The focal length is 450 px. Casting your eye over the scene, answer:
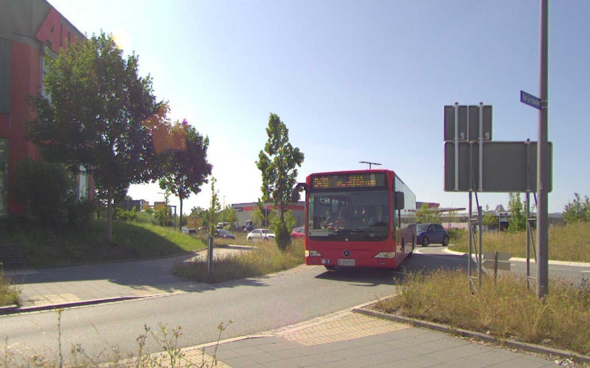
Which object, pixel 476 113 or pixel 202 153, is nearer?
pixel 476 113

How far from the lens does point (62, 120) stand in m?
14.9

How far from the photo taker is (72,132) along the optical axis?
15135 millimetres

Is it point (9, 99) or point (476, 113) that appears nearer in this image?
point (476, 113)

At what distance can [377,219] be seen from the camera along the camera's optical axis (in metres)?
13.4

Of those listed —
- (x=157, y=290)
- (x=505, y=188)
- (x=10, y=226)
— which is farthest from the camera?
(x=10, y=226)

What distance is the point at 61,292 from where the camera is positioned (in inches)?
336

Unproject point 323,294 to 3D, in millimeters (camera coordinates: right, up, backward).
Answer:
(555, -2122, -8905)

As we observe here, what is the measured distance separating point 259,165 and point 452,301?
14000mm

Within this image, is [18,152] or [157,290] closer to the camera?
[157,290]

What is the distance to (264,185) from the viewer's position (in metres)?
19.7

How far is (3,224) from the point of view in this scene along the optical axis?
1758 cm

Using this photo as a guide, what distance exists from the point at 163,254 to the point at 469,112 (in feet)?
40.7

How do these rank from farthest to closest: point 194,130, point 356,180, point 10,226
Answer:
point 194,130
point 10,226
point 356,180

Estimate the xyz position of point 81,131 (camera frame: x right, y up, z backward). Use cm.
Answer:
(-753, 179, -1518)

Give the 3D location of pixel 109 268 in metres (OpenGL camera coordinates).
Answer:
(-5.48, -2.39, -12.60)

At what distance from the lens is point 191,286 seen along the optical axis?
10.3m

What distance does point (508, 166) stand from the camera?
877 centimetres

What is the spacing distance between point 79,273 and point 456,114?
972 cm

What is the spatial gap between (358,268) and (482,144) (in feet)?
20.7

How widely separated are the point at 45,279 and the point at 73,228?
30.0 feet

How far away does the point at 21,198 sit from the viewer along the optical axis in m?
18.5

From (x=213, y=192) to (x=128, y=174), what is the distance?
87.3ft
